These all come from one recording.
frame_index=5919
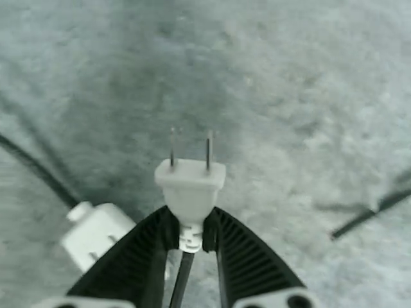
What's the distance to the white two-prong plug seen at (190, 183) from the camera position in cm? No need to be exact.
10 cm
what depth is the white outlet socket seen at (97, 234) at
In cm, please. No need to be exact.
14 cm
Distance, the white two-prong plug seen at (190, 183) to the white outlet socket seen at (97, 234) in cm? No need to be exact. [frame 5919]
7 cm
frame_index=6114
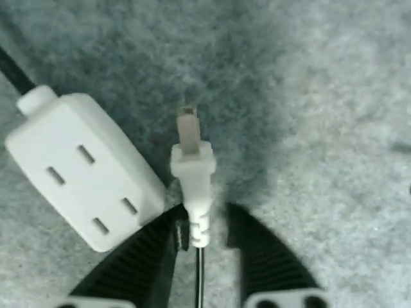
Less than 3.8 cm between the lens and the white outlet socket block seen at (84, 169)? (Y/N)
N
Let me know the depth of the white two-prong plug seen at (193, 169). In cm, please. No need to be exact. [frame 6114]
9 cm
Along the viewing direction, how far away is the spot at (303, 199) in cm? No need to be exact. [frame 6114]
12 cm
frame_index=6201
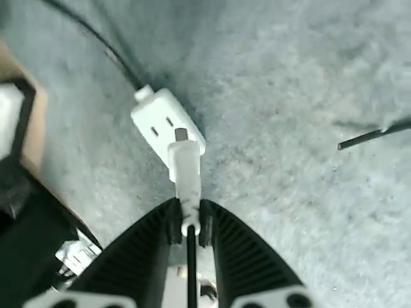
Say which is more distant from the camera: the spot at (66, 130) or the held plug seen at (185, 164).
The spot at (66, 130)
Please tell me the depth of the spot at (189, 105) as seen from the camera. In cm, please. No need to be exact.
20 cm
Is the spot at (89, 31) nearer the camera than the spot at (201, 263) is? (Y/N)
Y
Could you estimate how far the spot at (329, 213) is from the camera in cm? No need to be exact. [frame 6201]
23 cm
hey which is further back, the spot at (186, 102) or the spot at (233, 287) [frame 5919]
The spot at (186, 102)
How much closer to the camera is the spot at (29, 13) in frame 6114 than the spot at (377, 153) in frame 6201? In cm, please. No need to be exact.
12 cm
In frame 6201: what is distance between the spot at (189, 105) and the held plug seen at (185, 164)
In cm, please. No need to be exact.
8 cm
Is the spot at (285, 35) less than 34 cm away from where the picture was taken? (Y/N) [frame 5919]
Y
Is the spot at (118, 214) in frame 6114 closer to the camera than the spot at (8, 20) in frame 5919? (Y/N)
Y
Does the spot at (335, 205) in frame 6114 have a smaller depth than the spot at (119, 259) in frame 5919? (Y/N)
N
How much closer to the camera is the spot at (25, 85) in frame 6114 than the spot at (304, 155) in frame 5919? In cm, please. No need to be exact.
8 cm
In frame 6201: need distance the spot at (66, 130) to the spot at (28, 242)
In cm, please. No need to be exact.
8 cm
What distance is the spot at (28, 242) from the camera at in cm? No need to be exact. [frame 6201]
20 cm
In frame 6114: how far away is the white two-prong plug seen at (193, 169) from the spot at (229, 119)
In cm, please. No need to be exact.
3 cm
